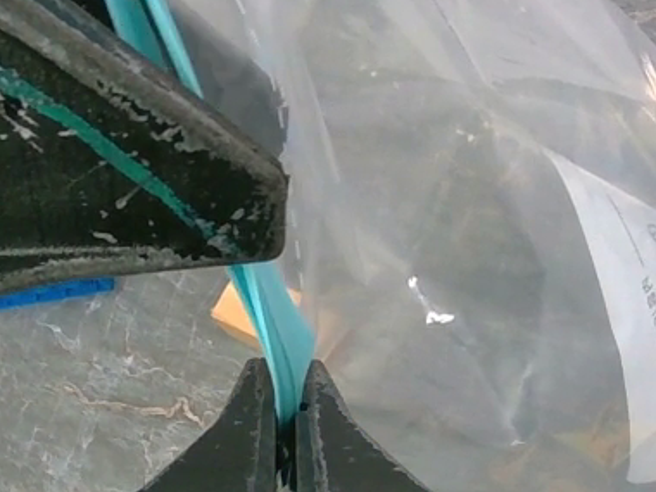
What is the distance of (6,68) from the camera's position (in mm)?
77

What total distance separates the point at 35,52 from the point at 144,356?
0.271 meters

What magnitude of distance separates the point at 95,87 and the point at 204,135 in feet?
0.044

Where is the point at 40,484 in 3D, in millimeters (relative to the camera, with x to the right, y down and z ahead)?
(-127, 105, 317)

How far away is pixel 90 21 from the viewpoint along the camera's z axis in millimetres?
83

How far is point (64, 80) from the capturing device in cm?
8.0

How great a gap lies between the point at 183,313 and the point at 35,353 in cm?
7.6

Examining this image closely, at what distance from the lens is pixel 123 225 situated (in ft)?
0.304

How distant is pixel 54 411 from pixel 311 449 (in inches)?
10.54

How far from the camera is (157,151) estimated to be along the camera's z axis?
87 millimetres

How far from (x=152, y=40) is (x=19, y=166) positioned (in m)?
0.026

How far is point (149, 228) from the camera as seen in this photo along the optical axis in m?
0.094

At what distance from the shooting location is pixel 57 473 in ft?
1.042

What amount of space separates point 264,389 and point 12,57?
0.221 ft

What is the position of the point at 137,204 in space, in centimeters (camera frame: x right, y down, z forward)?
(-2.4, -0.5, 9.1)

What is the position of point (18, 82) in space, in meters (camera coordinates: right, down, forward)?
(-0.033, -0.017, 0.079)

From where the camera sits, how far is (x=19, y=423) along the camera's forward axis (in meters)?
0.331

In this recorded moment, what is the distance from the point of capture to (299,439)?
0.104 m
